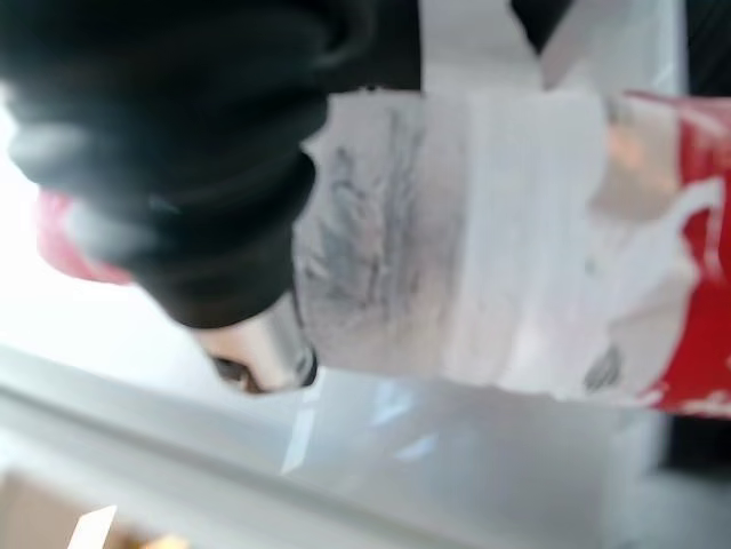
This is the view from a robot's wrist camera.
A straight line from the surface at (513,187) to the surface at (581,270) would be 26 mm long.
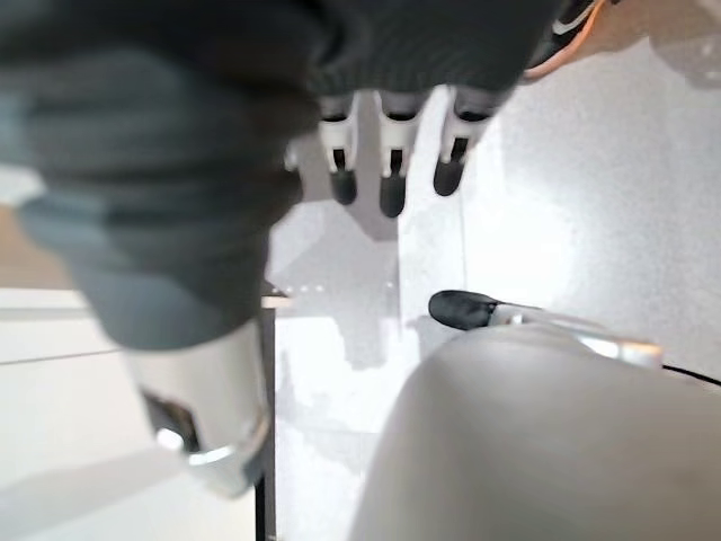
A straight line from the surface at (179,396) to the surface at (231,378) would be 13 mm long.
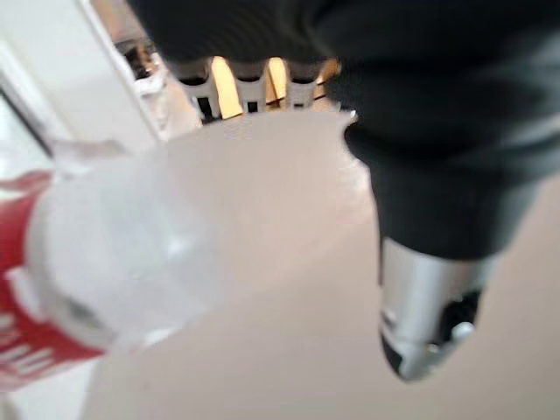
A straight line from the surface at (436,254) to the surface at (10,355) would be 126 mm long.
